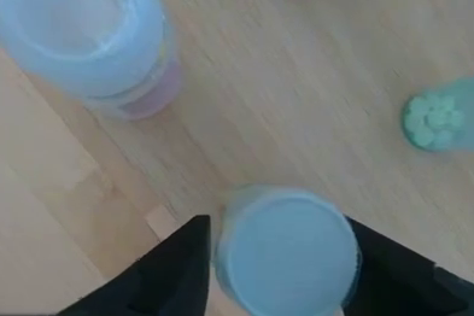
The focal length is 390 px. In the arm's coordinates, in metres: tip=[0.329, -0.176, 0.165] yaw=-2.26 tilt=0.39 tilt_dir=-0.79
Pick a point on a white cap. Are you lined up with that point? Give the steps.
White cap: pixel (288, 252)
Where the gripper would land: (272, 231)
Offset right in the image: about -0.002 m
Offset up in the image: about 0.001 m
Image right, in the arm's axes = (cos(yaw), sin(yaw)) = (cos(-2.26), sin(-2.26)) = (-0.636, -0.772)
Image up, in the arm's axes = (-sin(yaw), cos(yaw)) = (0.772, -0.636)
Move = offset right * image right + offset up * image up = -0.002 * (-0.636, -0.772) + 0.001 * (0.772, -0.636) = (0.002, 0.001) m
Goal = tip + move = (0.329, -0.176) + (0.002, 0.001) = (0.331, -0.175) m
Length of the move = sqrt(0.002^2 + 0.001^2) = 0.002 m
Lined up (within 0.02 m)? 0.002 < 0.02, so yes
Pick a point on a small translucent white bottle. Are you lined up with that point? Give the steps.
Small translucent white bottle: pixel (80, 24)
Where the gripper would land: (272, 231)
Offset right in the image: about -0.042 m
Offset up in the image: about 0.045 m
Image right, in the arm's axes = (cos(yaw), sin(yaw)) = (cos(-2.26), sin(-2.26)) = (-0.636, -0.772)
Image up, in the arm's axes = (-sin(yaw), cos(yaw)) = (0.772, -0.636)
Move = offset right * image right + offset up * image up = -0.042 * (-0.636, -0.772) + 0.045 * (0.772, -0.636) = (0.061, 0.004) m
Goal = tip + move = (0.329, -0.176) + (0.061, 0.004) = (0.390, -0.172) m
Length of the move = sqrt(0.061^2 + 0.004^2) = 0.061 m
Lined up (within 0.02 m)? 0.061 >= 0.02, so no
